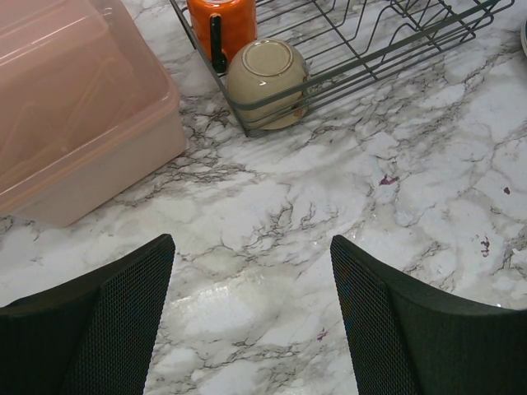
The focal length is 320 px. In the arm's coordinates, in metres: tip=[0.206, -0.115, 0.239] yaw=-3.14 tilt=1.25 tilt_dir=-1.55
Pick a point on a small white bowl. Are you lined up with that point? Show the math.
Small white bowl: pixel (268, 66)
Spot straight below the gripper: (267, 292)
Offset right in the picture ≈ 0.003 m
Offset up in the picture ≈ 0.237 m
Picture right, in the arm's axes = (cos(yaw), sin(yaw)) = (cos(-3.14), sin(-3.14)) = (-1.000, -0.002)
Picture up, in the arm's axes = (-sin(yaw), cos(yaw)) = (0.002, -1.000)
Move = offset right * picture right + offset up * picture up = 0.003 * (-1.000, -0.002) + 0.237 * (0.002, -1.000) = (-0.003, -0.237) m
Goal = tip + move = (0.206, -0.115) + (-0.003, -0.237) = (0.203, -0.352) m
Length of the move = sqrt((-0.003)^2 + (-0.237)^2) = 0.237 m
Lined up (within 0.02 m)? 0.237 >= 0.02, so no
